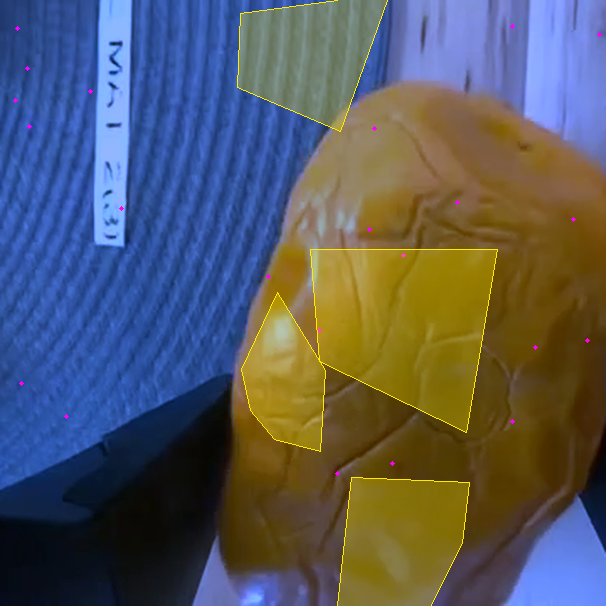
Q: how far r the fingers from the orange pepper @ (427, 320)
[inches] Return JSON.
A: {"answer_in": 1.7}
